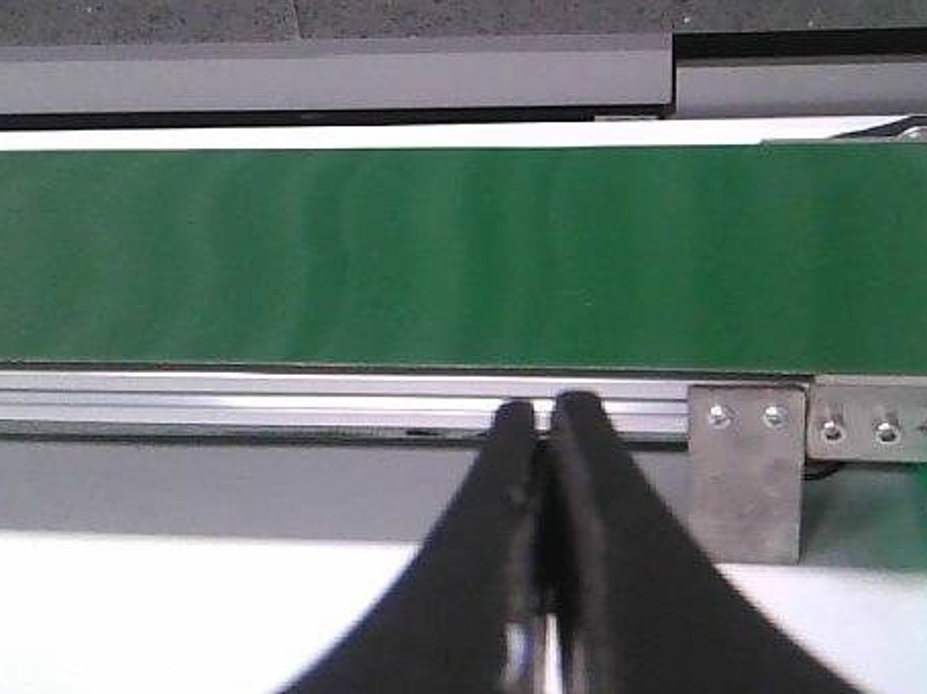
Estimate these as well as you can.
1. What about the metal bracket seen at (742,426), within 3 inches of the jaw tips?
Nope
